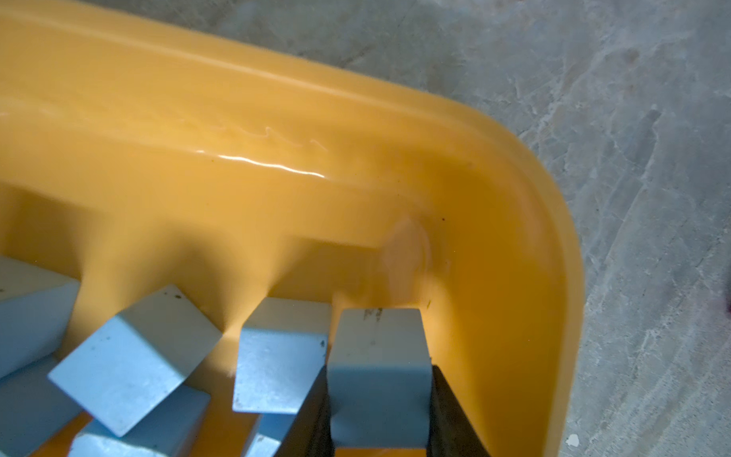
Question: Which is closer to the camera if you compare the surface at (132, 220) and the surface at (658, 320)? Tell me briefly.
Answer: The surface at (132, 220), I think.

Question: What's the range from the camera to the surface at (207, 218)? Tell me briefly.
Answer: Estimated at 0.120 metres.

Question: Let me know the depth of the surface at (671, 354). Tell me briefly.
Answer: Its depth is about 0.159 metres.

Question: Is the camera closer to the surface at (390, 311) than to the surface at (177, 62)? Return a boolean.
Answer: false

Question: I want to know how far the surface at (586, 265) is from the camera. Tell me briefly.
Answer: It's roughly 0.148 metres from the lens.

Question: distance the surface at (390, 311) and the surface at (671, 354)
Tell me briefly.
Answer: That's roughly 0.196 metres.

